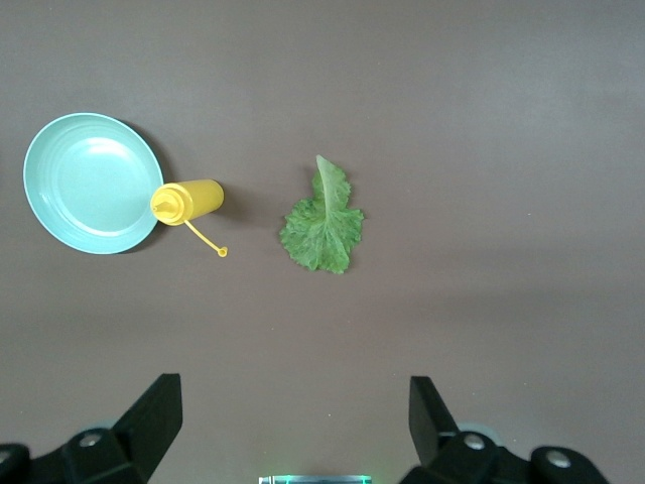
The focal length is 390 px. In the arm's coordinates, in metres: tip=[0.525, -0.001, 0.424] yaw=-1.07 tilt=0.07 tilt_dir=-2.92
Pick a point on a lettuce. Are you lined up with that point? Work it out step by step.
Lettuce: pixel (324, 223)
Where the gripper would land: (320, 232)
Offset right in the picture ≈ 0.006 m
Offset up in the picture ≈ 0.015 m
Picture right, in the arm's axes = (cos(yaw), sin(yaw)) = (cos(-1.07), sin(-1.07)) = (0.480, -0.877)
Picture up, in the arm's axes = (-sin(yaw), cos(yaw)) = (0.877, 0.480)
Move = offset right × picture right + offset up × picture up = 0.006 × (0.480, -0.877) + 0.015 × (0.877, 0.480) = (0.016, 0.002) m
New position = tip + move = (0.525, -0.001) + (0.016, 0.002) = (0.541, 0.001) m
Distance to move = √(0.016² + 0.002²) = 0.016 m
Lined up (within 0.02 m)? 0.016 < 0.02, so yes
